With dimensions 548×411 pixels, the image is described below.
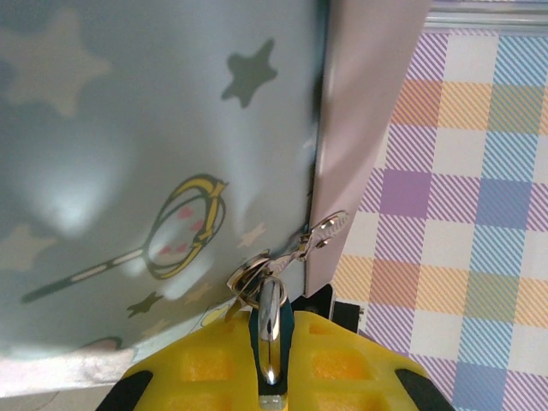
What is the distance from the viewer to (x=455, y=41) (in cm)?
63.7

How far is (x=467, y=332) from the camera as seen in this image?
63.5 centimetres

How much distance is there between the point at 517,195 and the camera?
0.62 m

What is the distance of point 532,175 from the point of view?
617mm

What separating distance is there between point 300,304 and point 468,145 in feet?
1.90

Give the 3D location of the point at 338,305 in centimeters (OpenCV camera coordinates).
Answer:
(4.5, 6.3, 21.5)

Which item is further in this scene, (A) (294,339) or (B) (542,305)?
(B) (542,305)

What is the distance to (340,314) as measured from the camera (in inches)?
8.38

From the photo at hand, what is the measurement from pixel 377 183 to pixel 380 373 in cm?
63.0

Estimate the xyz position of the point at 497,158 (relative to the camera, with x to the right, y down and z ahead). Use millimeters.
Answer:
(429, -90, 626)

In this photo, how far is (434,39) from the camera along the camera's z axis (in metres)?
0.64

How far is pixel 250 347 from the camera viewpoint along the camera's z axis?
7.3cm

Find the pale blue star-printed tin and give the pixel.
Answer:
(146, 154)

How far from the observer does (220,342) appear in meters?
0.07

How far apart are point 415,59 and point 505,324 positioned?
0.53m

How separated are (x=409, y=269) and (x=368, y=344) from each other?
0.64 metres

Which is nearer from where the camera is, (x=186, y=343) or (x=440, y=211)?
(x=186, y=343)
